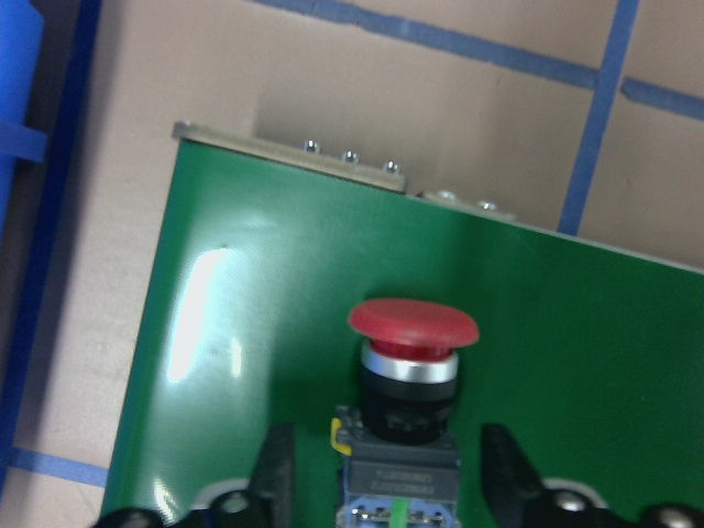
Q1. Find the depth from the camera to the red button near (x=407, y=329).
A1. 16.0 cm.

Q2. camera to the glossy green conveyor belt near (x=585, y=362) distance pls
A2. 18.2 cm.

